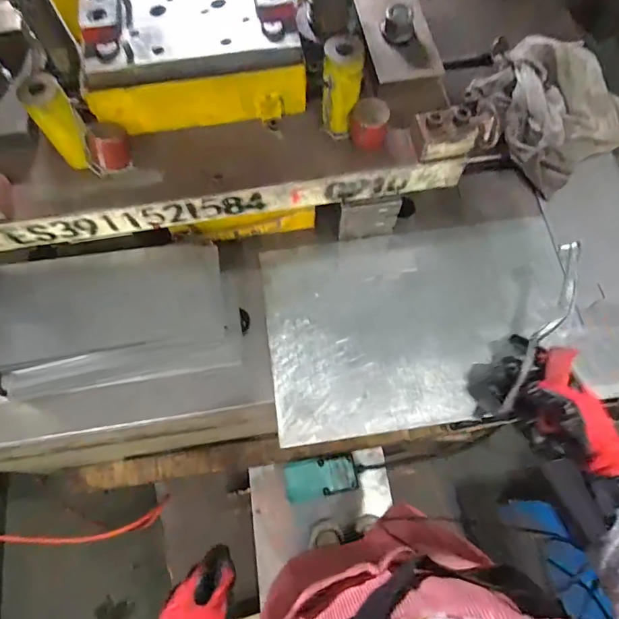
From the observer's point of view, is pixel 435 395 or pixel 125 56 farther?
pixel 435 395

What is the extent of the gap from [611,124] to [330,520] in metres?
1.09

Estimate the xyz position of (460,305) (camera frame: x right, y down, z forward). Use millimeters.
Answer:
(206, -6, 609)

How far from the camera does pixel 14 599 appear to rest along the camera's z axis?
137.3 cm

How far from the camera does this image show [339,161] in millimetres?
542

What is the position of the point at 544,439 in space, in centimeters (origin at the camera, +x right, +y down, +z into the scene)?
(24.7, 13.6, 47.0)

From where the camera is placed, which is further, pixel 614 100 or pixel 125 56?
pixel 614 100

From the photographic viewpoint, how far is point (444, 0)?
32.28 inches

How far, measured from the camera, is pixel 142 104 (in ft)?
1.61

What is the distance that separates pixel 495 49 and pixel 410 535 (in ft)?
2.54

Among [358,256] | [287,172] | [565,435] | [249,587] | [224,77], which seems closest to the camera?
[565,435]

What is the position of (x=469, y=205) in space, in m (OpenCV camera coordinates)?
(0.232, -0.150, 0.649)

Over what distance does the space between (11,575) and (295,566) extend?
122.8 centimetres

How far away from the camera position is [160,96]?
1.613 feet

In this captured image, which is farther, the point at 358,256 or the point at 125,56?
the point at 358,256

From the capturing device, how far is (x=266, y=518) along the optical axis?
129.2 centimetres

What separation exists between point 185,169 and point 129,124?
0.07 meters

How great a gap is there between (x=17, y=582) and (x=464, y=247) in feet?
5.38

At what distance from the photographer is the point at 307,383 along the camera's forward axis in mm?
555

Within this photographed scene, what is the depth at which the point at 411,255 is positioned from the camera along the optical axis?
629 millimetres

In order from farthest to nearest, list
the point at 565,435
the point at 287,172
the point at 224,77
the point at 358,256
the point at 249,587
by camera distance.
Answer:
the point at 249,587
the point at 358,256
the point at 287,172
the point at 224,77
the point at 565,435

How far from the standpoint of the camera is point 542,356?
50.0 centimetres

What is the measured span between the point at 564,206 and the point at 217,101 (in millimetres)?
495
